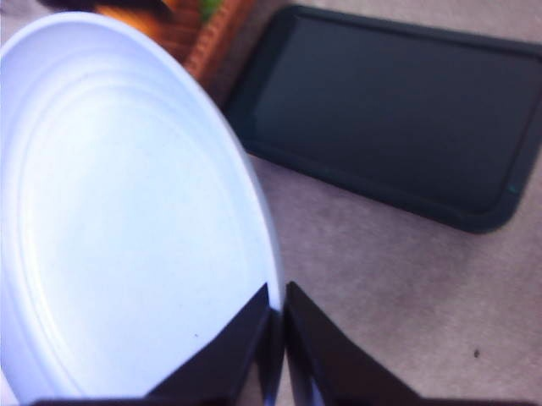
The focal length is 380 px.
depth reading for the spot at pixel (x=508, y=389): 24.3 centimetres
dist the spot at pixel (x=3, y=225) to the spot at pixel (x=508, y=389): 31.5 centimetres
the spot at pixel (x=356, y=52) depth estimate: 35.4 centimetres
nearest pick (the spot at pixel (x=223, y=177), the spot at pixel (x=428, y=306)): the spot at pixel (x=223, y=177)
